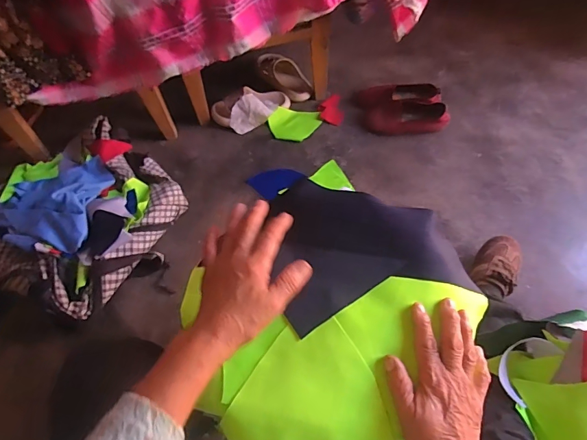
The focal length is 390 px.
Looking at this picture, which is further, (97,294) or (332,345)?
(97,294)

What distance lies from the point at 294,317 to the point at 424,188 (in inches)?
28.42

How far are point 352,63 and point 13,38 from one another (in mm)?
942

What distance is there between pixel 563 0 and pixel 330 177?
0.948 m

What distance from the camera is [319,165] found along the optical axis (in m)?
1.076

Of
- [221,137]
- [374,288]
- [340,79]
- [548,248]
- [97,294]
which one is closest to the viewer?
[374,288]

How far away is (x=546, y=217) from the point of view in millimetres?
1002

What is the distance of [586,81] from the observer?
1242 millimetres

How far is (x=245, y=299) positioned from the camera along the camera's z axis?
0.361m

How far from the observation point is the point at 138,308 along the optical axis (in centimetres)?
90.9

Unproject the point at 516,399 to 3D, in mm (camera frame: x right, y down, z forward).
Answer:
(303, 245, 536)

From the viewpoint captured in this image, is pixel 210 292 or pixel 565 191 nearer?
pixel 210 292

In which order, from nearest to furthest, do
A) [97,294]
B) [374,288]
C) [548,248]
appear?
[374,288] → [97,294] → [548,248]

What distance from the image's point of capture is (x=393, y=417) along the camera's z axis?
0.392 metres

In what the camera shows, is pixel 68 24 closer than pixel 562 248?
Yes

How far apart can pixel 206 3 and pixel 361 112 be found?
1.855 ft

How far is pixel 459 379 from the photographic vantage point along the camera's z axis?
39.2cm

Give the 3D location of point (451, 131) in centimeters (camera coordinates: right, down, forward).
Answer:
(44.9, -25.0, 111.8)

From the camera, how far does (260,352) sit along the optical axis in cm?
41.8

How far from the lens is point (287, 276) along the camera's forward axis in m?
0.386

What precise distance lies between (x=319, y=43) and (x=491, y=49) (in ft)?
1.928

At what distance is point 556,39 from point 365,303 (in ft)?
4.292

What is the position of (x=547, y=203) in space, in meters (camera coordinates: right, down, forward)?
(0.657, -0.043, 1.019)
